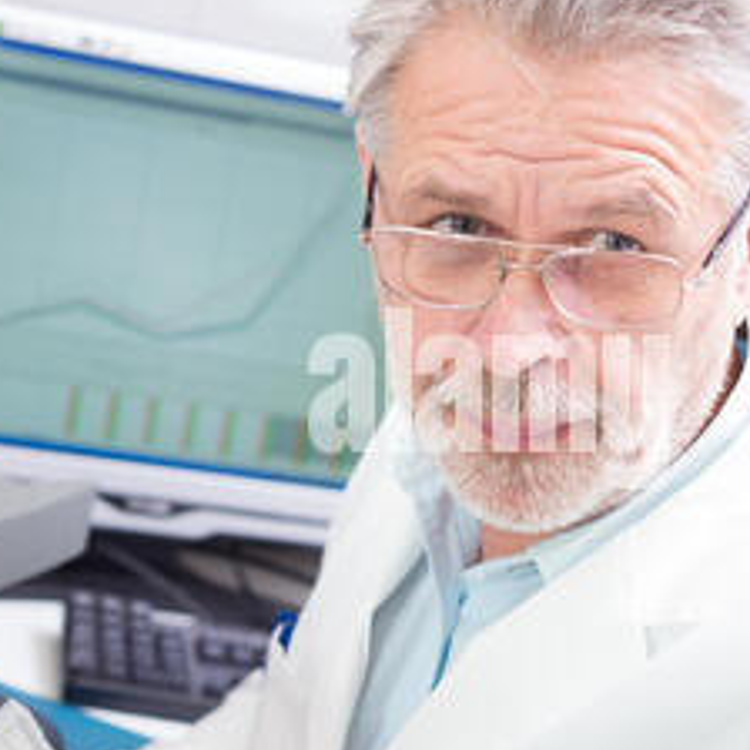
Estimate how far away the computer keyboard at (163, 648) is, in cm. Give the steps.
Edges: (62, 640), (263, 666)
Actual size ≈ 16.4 cm
Size in the image = √((263 − 62)² + (666 − 640)²) = 203 px
Focal length ≈ 1650 px
Depth = focal length × actual size ÷ size in the image = 1650 × 16.4 ÷ 203 = 133.3 cm
